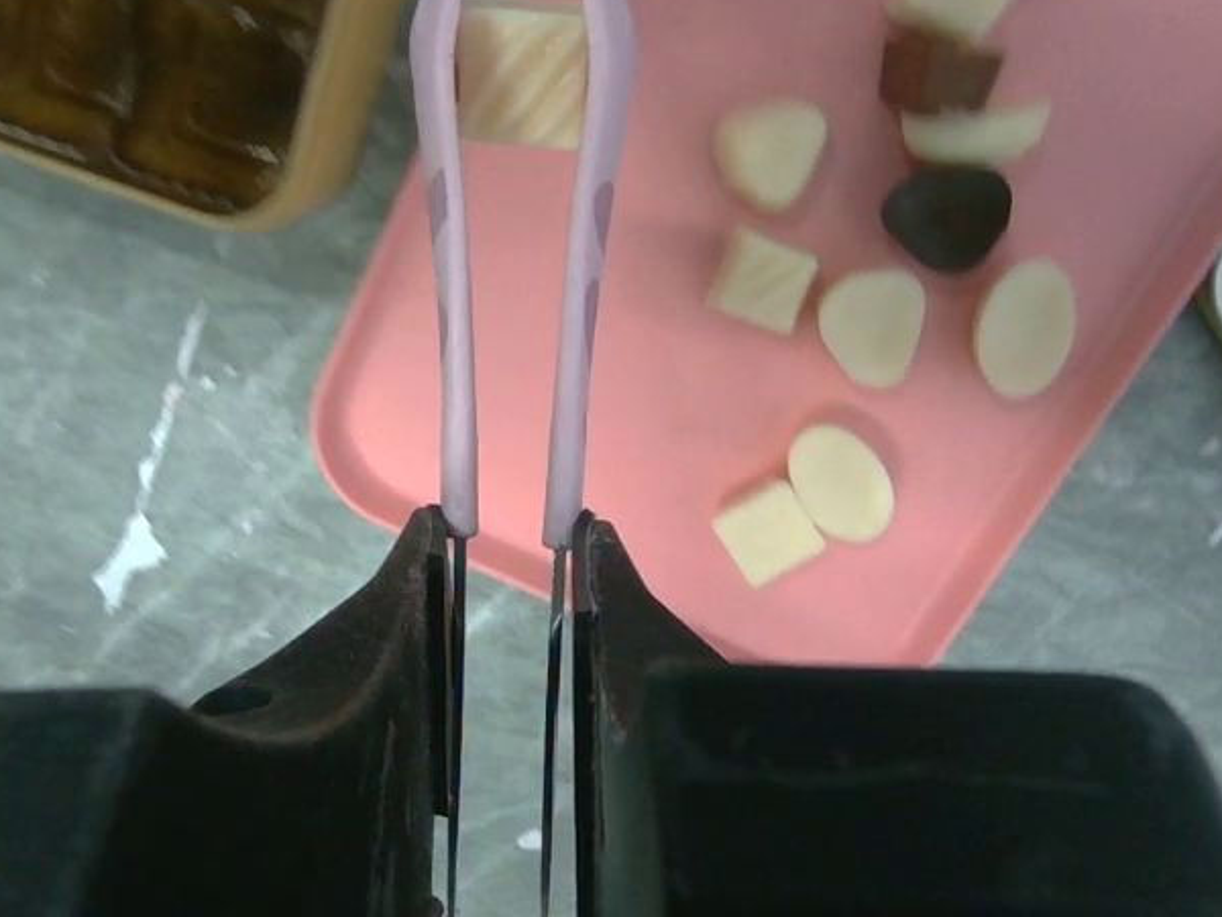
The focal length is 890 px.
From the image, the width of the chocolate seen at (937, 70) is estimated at 1.9 centimeters.
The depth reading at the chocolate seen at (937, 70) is 22.4 centimeters.
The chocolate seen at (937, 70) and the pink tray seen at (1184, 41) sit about 8.7 centimeters from each other.
